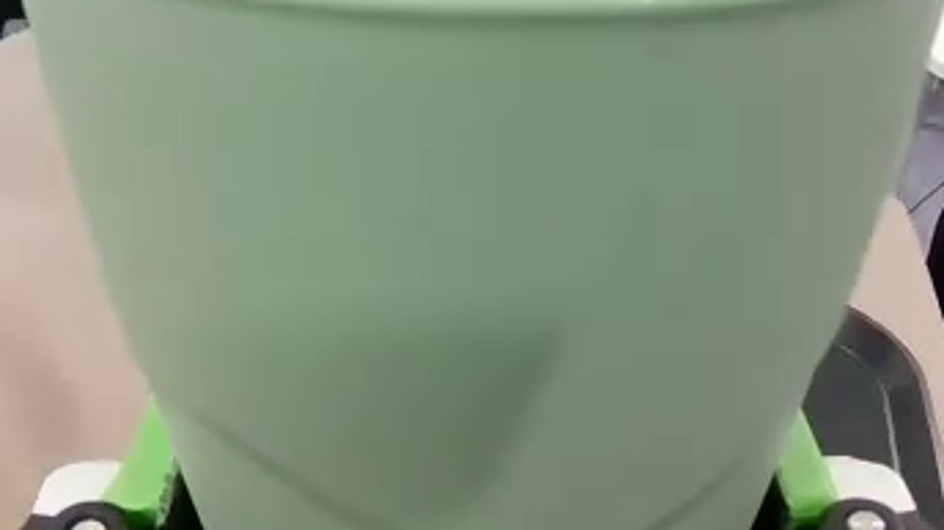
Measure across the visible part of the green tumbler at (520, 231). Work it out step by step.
True size ~ 6.1 cm
Edges: (88, 219), (867, 241)
Size in pixels = sqrt((867 - 88)**2 + (241 - 219)**2) = 779 px
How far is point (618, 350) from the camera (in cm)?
6.5
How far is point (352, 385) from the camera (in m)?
0.07
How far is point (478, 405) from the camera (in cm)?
6.7
